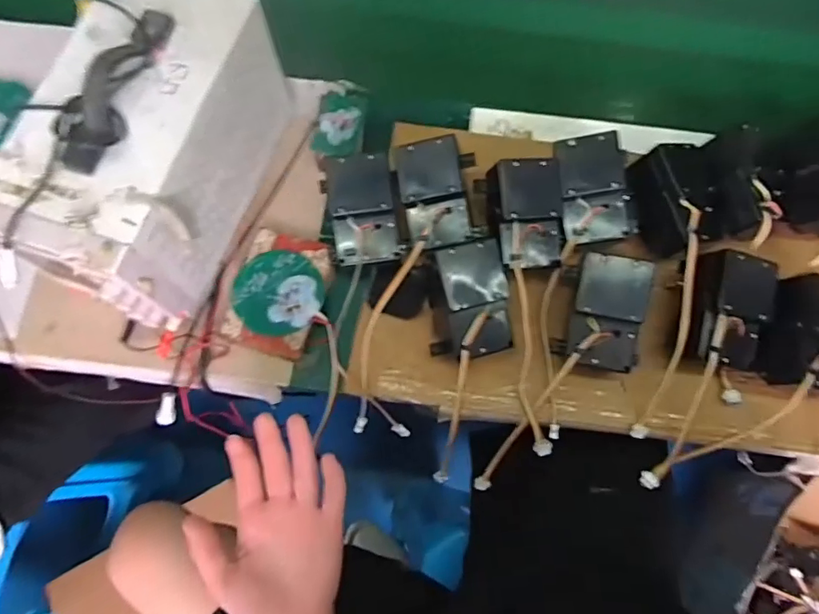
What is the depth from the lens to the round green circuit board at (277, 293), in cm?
52.0
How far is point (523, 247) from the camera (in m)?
0.490
